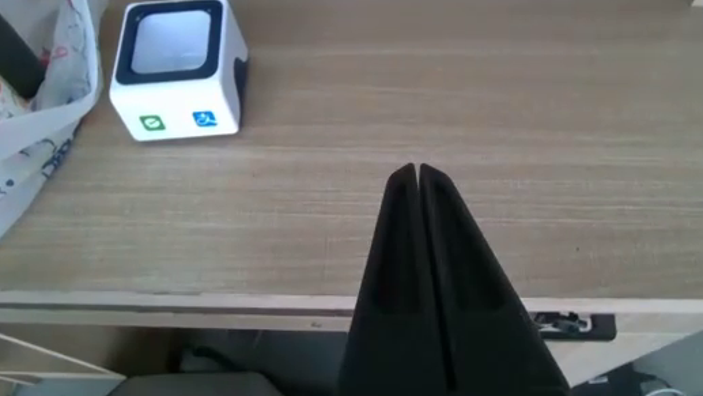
What depth does the camera see the spot at pixel (x=554, y=134) at (centimeters)? Number only. -> 40
Say the depth of the spot at pixel (x=268, y=135). Use centimeters. Number only. -> 39
Out of the spot at pixel (x=94, y=283) and the spot at pixel (x=555, y=180), which is closer in? -> spot at pixel (x=94, y=283)
What is the distance between the camera and the spot at pixel (x=140, y=178) (centimeters)? Number only. -> 37
Please verify whether the lens is less than 69 cm from the spot at pixel (x=68, y=252). True or false? -> true
please estimate depth for the spot at pixel (x=188, y=233)
Use centimeters. Number only. -> 34
How far off is the spot at pixel (x=188, y=233) from the spot at pixel (x=554, y=134) (centimeters)? Number only. -> 33
